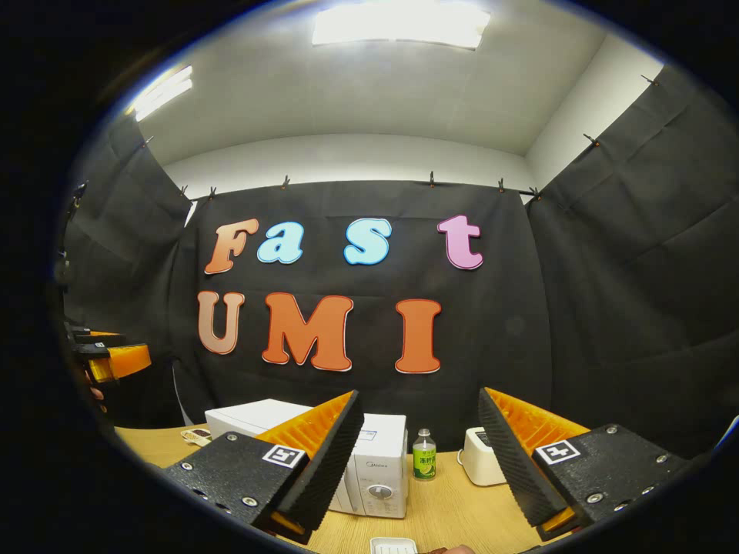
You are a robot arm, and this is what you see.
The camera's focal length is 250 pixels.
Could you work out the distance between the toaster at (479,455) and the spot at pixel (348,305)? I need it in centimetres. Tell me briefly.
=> Straight line: 70.3 centimetres.
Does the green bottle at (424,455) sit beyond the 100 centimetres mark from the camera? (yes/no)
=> no
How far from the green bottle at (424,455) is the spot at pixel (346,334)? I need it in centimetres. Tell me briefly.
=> roughly 53.5 centimetres
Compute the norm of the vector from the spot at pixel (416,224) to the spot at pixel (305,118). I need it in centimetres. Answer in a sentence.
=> The distance is about 193.3 centimetres.
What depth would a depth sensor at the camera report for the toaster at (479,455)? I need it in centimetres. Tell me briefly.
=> Somewhere near 38.3 centimetres.
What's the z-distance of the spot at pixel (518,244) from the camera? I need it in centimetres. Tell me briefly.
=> Depth: 92.1 centimetres.
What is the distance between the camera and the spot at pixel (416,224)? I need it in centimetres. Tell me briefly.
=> 100.8 centimetres, roughly.
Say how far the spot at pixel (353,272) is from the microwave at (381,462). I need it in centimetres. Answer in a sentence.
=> It comes to 74.8 centimetres.
